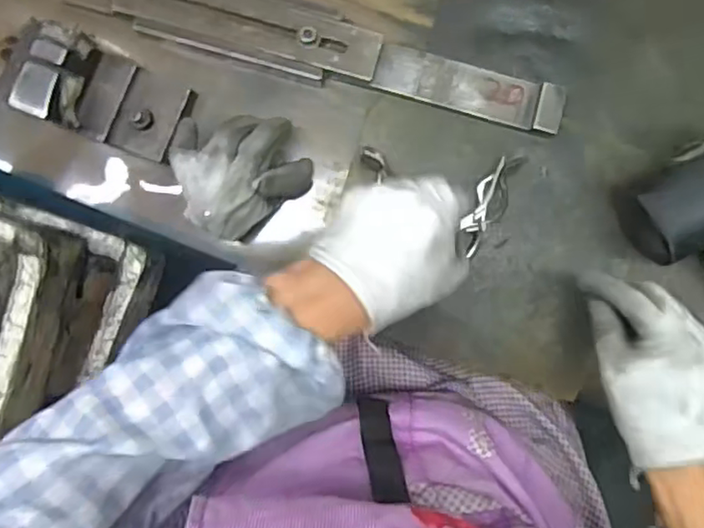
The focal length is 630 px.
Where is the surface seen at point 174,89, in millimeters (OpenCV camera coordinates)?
(-134, -135, 486)

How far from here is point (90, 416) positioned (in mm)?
338

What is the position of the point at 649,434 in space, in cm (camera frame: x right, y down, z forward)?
(18.1, 10.2, 37.3)

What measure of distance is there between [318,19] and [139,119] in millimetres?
153

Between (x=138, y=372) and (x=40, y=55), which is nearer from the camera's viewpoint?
(x=138, y=372)

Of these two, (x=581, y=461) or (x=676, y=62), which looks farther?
(x=581, y=461)

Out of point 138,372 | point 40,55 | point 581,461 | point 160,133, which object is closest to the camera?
point 138,372

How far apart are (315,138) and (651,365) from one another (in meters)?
0.296

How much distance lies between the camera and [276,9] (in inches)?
18.66

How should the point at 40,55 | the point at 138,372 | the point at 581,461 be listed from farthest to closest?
the point at 581,461
the point at 40,55
the point at 138,372

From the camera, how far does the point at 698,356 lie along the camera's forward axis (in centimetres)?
36.6

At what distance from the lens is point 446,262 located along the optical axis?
1.274 feet

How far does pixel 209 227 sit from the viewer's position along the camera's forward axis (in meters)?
0.448

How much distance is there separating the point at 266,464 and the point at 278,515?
0.548ft

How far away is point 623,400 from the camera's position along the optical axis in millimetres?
385

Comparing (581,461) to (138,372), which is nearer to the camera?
(138,372)

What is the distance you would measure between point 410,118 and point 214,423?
270 mm

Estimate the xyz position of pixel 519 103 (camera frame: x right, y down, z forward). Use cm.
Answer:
(13.6, -13.0, 48.3)

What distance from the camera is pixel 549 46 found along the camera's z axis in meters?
0.491

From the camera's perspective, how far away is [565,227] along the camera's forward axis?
48.9 cm

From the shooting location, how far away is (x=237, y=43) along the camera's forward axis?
1.574ft

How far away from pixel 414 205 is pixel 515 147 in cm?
15.8

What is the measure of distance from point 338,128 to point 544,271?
0.657ft
